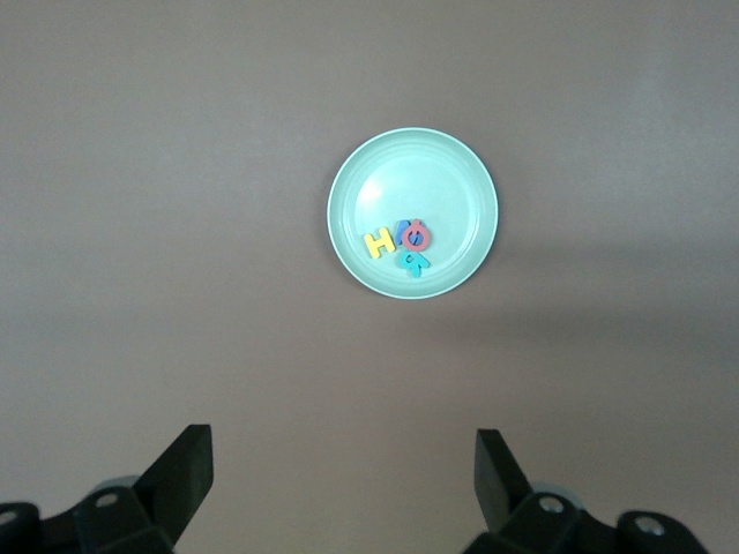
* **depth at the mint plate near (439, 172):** 0.536 m
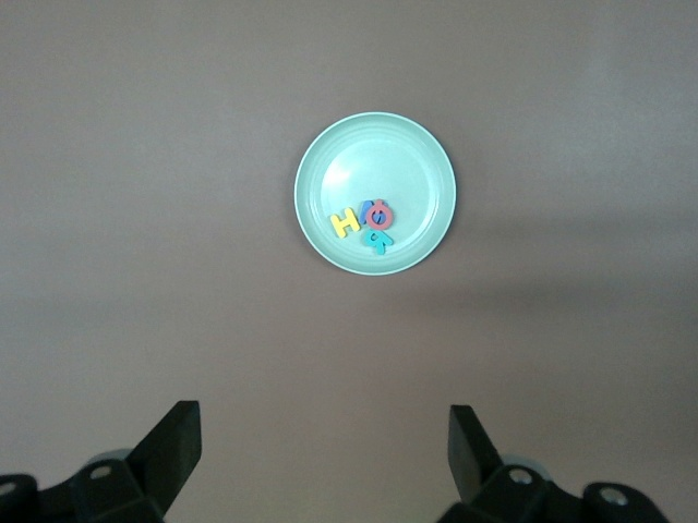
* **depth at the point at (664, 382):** 0.573 m
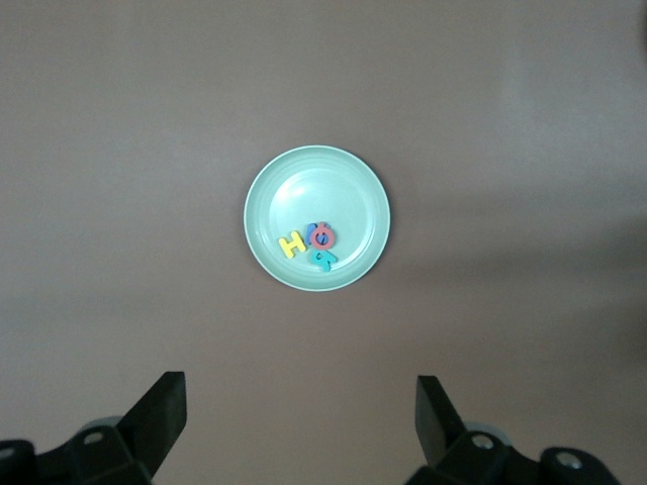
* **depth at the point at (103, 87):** 0.546 m
